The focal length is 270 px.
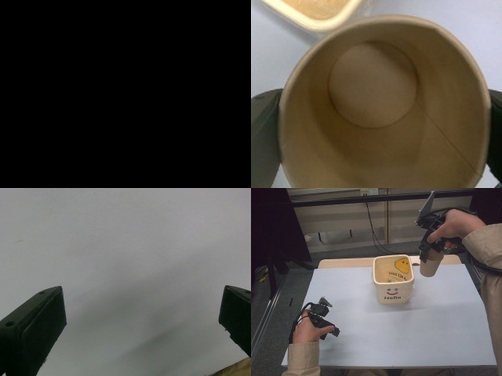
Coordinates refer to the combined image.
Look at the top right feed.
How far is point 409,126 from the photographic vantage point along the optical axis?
0.545 ft

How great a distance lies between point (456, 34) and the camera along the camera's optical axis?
0.363 metres

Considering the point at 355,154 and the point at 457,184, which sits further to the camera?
the point at 355,154

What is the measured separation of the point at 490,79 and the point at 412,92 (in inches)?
9.65

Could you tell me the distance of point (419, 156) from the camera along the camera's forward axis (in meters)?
0.136

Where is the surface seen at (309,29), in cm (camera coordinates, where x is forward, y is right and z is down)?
(20.7, -5.2, -5.0)

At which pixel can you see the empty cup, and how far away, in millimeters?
(384, 127), 175 millimeters

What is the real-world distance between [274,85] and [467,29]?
266 mm

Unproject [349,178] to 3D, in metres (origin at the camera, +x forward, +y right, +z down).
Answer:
(0.123, -0.012, 0.038)

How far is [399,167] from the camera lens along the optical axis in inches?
5.37

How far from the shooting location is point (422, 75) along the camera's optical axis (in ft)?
0.517

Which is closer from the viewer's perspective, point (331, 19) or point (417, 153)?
point (417, 153)

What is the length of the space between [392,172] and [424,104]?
0.047m

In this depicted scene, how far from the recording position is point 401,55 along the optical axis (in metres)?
0.164

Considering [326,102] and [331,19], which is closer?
[326,102]

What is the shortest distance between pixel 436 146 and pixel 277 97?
3.03 inches

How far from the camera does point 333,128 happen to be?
0.159 metres

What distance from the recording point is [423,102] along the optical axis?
16.4cm
